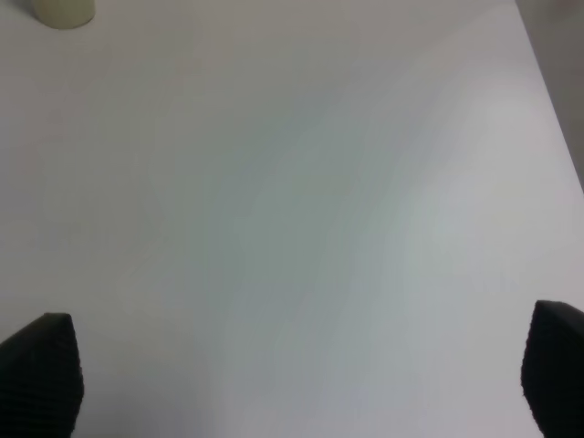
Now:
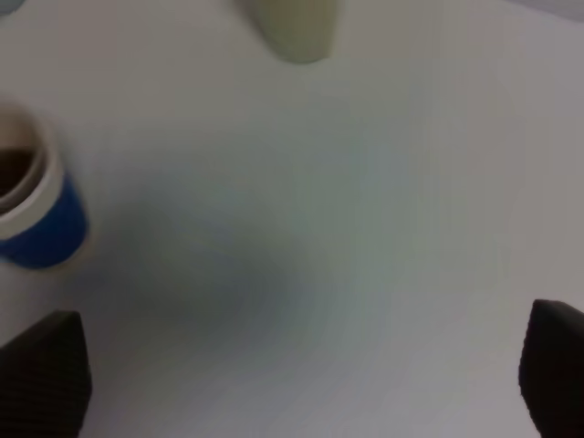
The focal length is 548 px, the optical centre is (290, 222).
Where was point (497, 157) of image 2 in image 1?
[234, 66]
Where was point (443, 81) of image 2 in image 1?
[185, 30]
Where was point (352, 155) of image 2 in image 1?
[129, 83]
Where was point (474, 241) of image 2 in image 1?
[229, 116]
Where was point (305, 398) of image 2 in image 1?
[129, 229]
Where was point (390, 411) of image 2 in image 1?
[193, 221]
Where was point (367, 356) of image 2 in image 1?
[169, 195]
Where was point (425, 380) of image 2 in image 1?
[213, 198]
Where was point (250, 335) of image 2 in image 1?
[76, 204]
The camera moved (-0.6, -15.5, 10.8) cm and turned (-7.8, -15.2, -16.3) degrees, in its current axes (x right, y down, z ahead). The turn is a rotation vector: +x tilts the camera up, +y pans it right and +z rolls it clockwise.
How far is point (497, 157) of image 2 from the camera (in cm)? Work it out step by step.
In image 1: (234, 66)
Lens distortion: small
Corrected for the turn = (234, 66) rotated by (7.8, 15.2, 16.3) degrees = (440, -11)
Parallax in y = -11 - 157 = -168 px
Pixels from centre = -11 - 222 = -233 px
Depth = (focal length · move down - pixels from centre · move ahead) / parallax = (548 · (-15.5) - (-233) · 10.8) / (-168) = (-8494 - (-2516.4)) / (-168) = -5977.6 / (-168) = 35.6 cm
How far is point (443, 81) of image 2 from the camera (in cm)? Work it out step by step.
In image 1: (185, 30)
Lens distortion: small
Corrected for the turn = (185, 30) rotated by (7.8, 15.2, 16.3) degrees = (401, -60)
Parallax in y = -60 - 81 = -141 px
Pixels from centre = -60 - 222 = -282 px
Depth = (focal length · move down - pixels from centre · move ahead) / parallax = (548 · (-15.5) - (-282) · 10.8) / (-141) = (-8494 - (-3045.6)) / (-141) = -5448.4 / (-141) = 38.6 cm
